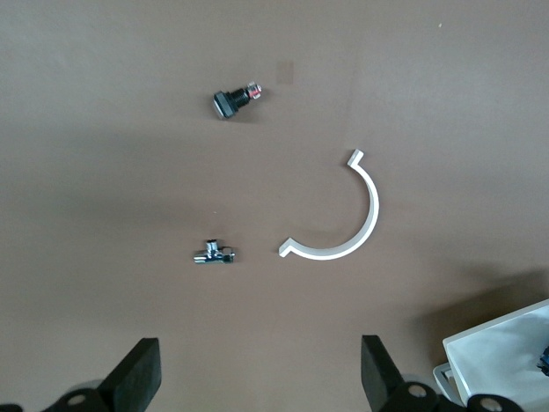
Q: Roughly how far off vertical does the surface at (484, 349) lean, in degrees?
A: Approximately 87 deg.
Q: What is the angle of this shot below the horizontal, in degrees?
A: Approximately 75 deg.
